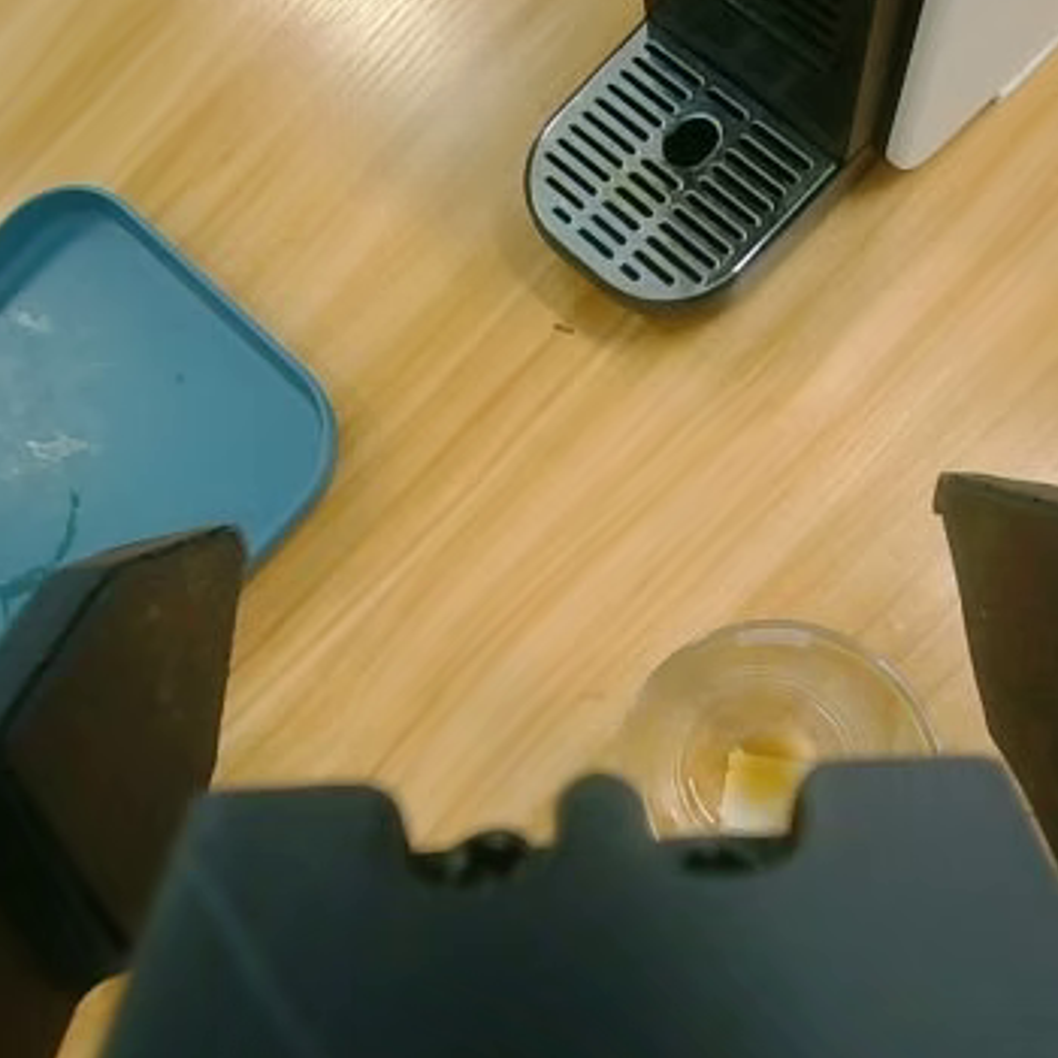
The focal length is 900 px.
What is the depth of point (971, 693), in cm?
27.0
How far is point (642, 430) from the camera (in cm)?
29.8
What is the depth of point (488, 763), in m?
0.289
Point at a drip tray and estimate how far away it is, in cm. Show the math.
Pixel: (666, 176)
Edge pixels: (593, 277), (735, 92)
Span in pixels = sqrt((735 - 593)^2 + (277 - 92)^2) = 233 px
Real span: about 7.4 cm
Depth = focal length * real span / span in pixels = 900 * 7.4 / 233 = 28.6 cm
